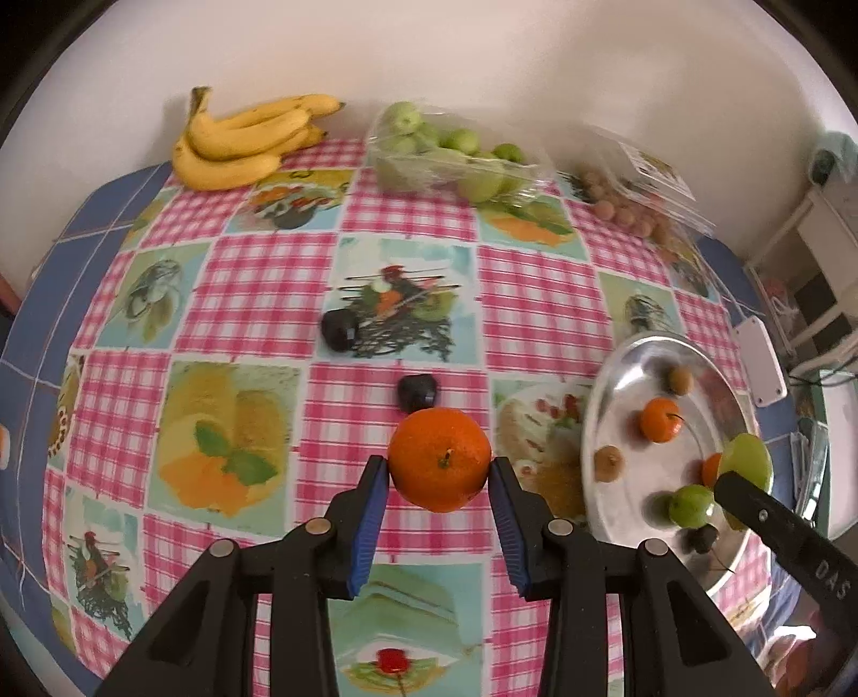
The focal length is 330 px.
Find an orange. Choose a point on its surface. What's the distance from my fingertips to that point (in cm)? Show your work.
Where the fingertips would meet: at (434, 462), depth ≈ 13.1 cm
Orange: at (439, 451), depth ≈ 11.0 cm
Forward = object depth - fingertip depth = 11.0 - 13.1 = -2.1 cm
Right of the fingertips ≈ 0.2 cm
Down from the fingertips ≈ -1.0 cm
Straight-line distance = √(forward² + right² + down²) = √((-2.1)² + 0.2² + (-1.0)²) = 2.3 cm
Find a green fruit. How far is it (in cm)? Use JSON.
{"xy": [692, 504], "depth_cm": 18.2}
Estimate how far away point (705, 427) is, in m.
0.244
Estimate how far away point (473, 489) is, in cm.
11.4
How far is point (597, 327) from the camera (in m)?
0.267
